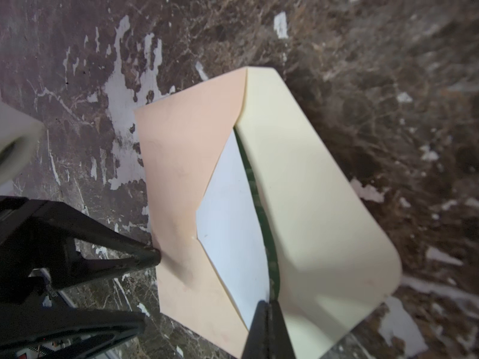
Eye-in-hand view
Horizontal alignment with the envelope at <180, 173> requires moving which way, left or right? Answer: left
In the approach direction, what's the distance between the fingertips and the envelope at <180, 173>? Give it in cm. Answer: 6.5 cm
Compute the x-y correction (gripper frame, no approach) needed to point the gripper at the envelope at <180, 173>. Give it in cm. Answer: left: 5.8 cm and up: 2.8 cm
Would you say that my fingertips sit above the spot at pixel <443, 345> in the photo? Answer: yes
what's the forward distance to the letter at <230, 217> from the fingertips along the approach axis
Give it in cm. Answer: 3.6 cm
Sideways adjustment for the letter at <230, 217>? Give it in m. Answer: left: 0.020 m
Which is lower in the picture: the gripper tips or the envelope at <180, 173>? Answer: the gripper tips
